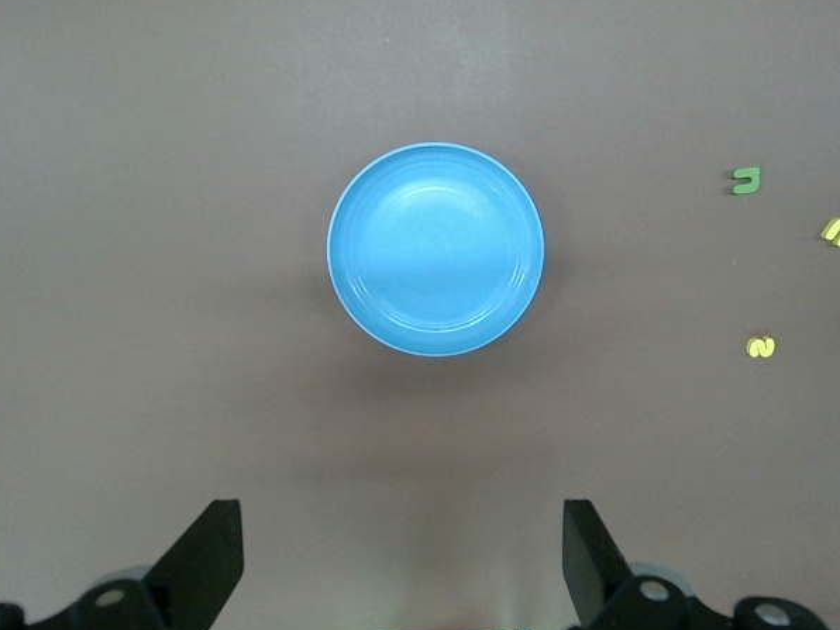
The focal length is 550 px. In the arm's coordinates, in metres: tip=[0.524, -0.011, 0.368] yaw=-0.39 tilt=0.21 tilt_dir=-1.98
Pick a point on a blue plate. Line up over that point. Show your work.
Blue plate: pixel (436, 234)
Going straight down, the gripper lands at: (428, 257)
Gap right in the image ≈ 0.009 m
Gap up in the image ≈ 0.021 m
Image right, in the arm's axes = (cos(yaw), sin(yaw)) = (cos(-0.39), sin(-0.39)) = (0.925, -0.380)
Image up, in the arm's axes = (-sin(yaw), cos(yaw)) = (0.380, 0.925)
Move = gap right × image right + gap up × image up = 0.009 × (0.925, -0.380) + 0.021 × (0.380, 0.925) = (0.016, 0.016) m
Goal = tip + move = (0.524, -0.011) + (0.016, 0.016) = (0.540, 0.005) m
Distance to move = √(0.016² + 0.016²) = 0.023 m
Lined up before moving (within 0.02 m)? 0.023 ≥ 0.02, so no
